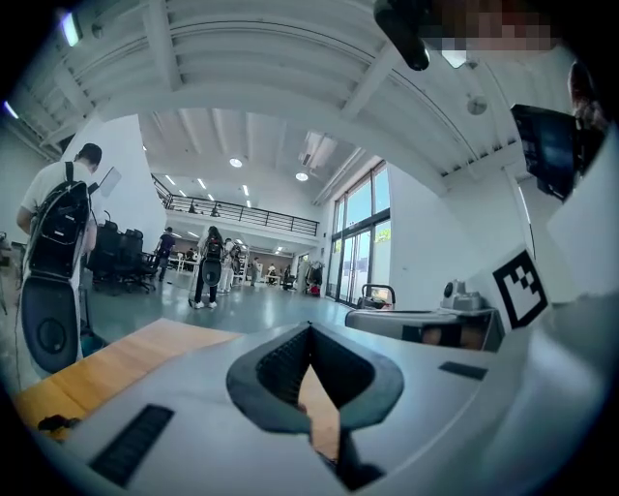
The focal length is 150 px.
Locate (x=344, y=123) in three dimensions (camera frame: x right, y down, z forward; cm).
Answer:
(38.7, -132.4, 121.7)

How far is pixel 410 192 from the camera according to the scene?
2.54 m

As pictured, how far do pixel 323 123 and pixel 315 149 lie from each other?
3.90 meters

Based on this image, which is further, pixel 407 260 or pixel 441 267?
pixel 407 260

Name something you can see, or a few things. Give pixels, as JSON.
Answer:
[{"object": "hall", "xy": [209, 267]}]

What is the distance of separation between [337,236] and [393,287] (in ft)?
11.81

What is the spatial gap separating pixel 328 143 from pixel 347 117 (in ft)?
12.03

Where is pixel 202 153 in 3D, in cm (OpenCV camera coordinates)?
(-511.1, -469.0, 539.3)

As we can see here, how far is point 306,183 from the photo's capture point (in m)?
6.60

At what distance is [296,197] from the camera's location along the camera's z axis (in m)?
6.57

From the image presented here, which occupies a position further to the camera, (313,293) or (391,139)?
(313,293)

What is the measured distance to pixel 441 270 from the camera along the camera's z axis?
1.82 metres

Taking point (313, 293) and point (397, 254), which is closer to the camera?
point (397, 254)

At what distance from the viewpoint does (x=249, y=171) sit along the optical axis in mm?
6110

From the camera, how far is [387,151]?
4.689 feet

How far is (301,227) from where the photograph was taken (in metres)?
6.52

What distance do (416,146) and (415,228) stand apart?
1490 millimetres

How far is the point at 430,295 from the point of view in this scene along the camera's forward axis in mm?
1908
